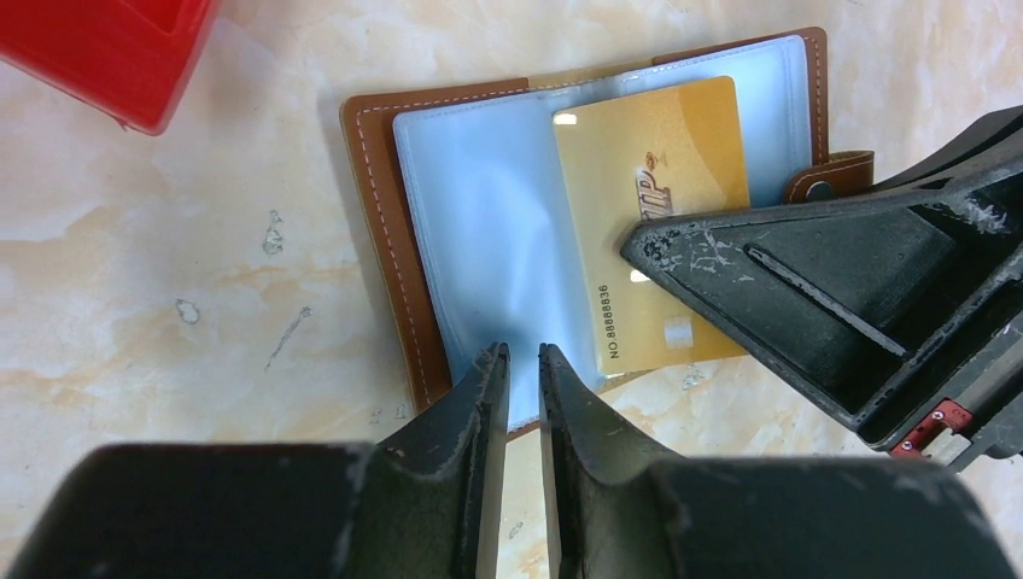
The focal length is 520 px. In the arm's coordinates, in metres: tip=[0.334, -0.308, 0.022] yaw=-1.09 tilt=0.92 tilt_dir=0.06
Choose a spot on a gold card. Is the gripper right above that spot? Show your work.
Gold card: pixel (652, 144)
Where the gripper would land: (503, 351)
Gap right in the image ≈ 0.038 m
Gap up in the image ≈ 0.062 m
Image right, in the arm's axes = (cos(yaw), sin(yaw)) = (cos(-1.09), sin(-1.09)) = (0.462, -0.887)
Image up, in the arm's axes = (-sin(yaw), cos(yaw)) = (0.887, 0.462)
Move = gap right × image right + gap up × image up = 0.038 × (0.462, -0.887) + 0.062 × (0.887, 0.462) = (0.073, -0.005) m
New position = tip + move = (0.334, -0.308) + (0.073, -0.005) = (0.407, -0.313) m
Length of the move = √(0.073² + (-0.005)²) = 0.073 m
Lined up (within 0.02 m)? 0.073 ≥ 0.02, so no
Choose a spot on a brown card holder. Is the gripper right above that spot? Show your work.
Brown card holder: pixel (843, 169)
Where the gripper would land: (503, 351)
Gap right in the image ≈ 0.101 m
Gap up in the image ≈ 0.058 m
Image right, in the arm's axes = (cos(yaw), sin(yaw)) = (cos(-1.09), sin(-1.09)) = (0.462, -0.887)
Image up, in the arm's axes = (-sin(yaw), cos(yaw)) = (0.887, 0.462)
Move = gap right × image right + gap up × image up = 0.101 × (0.462, -0.887) + 0.058 × (0.887, 0.462) = (0.098, -0.063) m
New position = tip + move = (0.334, -0.308) + (0.098, -0.063) = (0.432, -0.371) m
Length of the move = √(0.098² + (-0.063)²) = 0.117 m
Lined up (within 0.02 m)? 0.117 ≥ 0.02, so no
